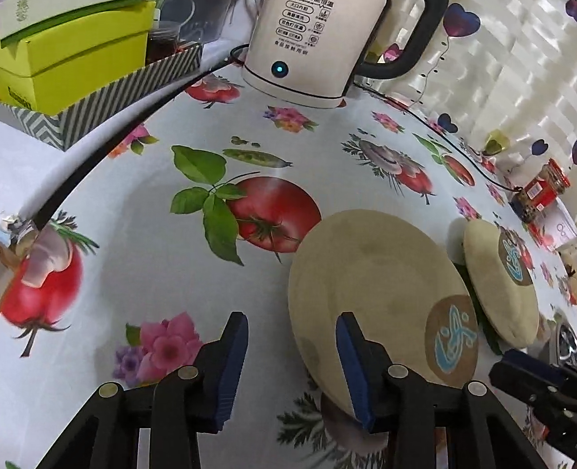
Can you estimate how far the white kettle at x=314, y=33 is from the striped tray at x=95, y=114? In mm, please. 227 mm
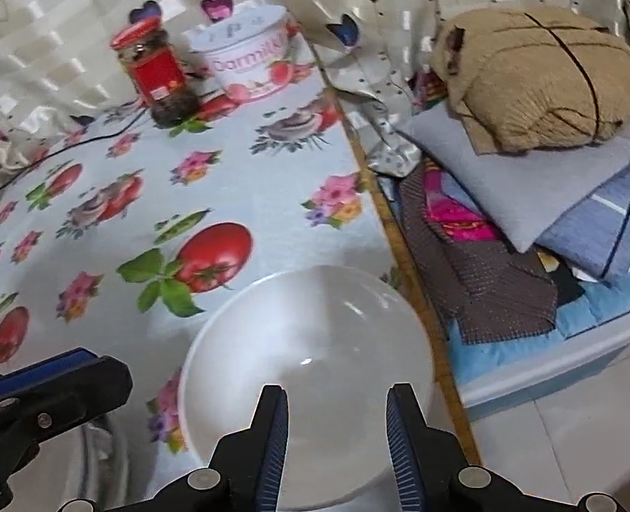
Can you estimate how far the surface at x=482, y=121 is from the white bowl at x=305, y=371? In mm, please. 423 mm
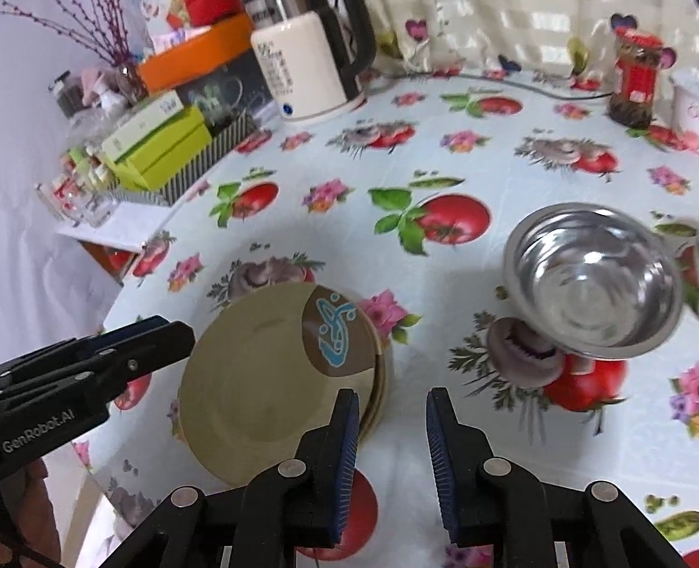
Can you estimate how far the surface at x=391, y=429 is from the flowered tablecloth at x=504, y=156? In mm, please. 297 mm
